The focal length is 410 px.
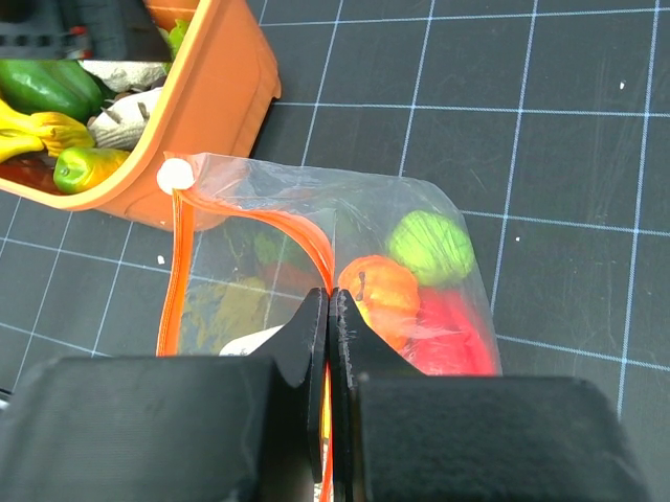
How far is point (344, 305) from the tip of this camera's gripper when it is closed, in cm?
2.6

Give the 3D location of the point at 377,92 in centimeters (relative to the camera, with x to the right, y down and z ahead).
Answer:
(4.4, -17.2, 44.4)

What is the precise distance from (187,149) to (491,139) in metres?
0.281

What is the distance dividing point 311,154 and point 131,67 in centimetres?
21.5

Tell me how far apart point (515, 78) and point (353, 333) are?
0.397 m

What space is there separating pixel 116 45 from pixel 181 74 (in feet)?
0.148

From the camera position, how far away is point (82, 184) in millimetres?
360

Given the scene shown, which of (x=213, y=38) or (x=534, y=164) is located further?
(x=534, y=164)

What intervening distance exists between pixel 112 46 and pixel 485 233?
1.100 feet

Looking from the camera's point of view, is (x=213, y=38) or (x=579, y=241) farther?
(x=579, y=241)

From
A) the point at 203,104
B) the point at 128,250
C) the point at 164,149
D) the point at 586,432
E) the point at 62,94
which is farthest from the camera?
the point at 128,250

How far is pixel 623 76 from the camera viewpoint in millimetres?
374

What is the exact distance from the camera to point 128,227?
502 millimetres

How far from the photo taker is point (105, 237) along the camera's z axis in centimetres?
51.0

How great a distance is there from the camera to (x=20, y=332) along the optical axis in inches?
20.30

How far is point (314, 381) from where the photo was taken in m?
0.078

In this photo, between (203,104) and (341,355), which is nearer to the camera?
(341,355)

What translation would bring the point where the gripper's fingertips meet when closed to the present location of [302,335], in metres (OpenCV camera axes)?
(-0.005, 0.002, -0.051)

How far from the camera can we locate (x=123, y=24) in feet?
0.933

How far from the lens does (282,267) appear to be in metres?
0.423

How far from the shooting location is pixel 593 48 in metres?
0.387

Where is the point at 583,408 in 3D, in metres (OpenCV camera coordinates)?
(0.020, 0.013, 0.033)

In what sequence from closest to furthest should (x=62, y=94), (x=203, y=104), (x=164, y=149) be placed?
(x=164, y=149), (x=203, y=104), (x=62, y=94)

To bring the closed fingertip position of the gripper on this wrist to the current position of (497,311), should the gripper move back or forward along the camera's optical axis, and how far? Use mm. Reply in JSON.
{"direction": "forward", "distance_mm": 212}

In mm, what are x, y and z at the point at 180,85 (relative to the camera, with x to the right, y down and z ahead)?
(-119, -126, 311)

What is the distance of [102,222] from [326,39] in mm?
358

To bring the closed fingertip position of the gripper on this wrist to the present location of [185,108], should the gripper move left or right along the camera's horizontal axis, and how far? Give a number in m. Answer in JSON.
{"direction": "left", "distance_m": 0.118}
